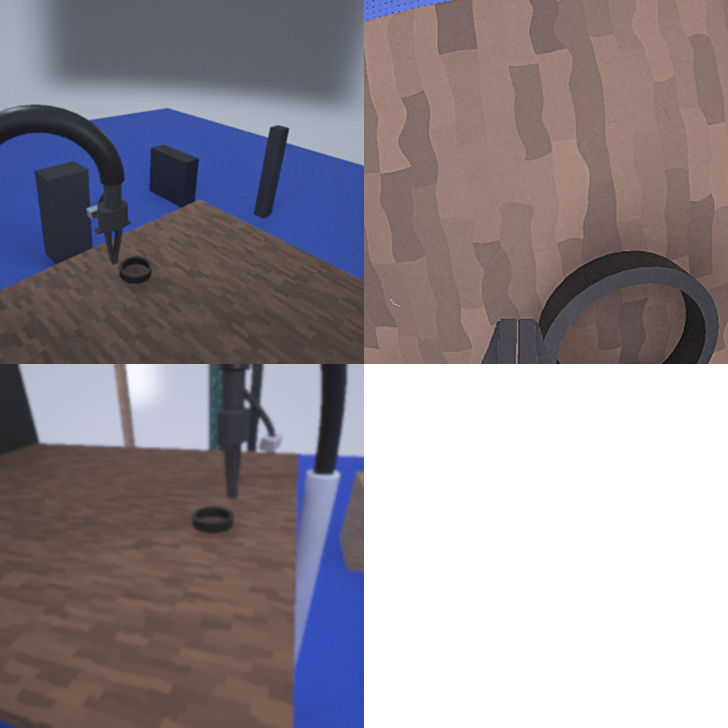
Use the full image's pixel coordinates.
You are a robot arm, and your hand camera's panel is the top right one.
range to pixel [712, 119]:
0.164m
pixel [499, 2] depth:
0.149m
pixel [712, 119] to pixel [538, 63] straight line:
0.092m
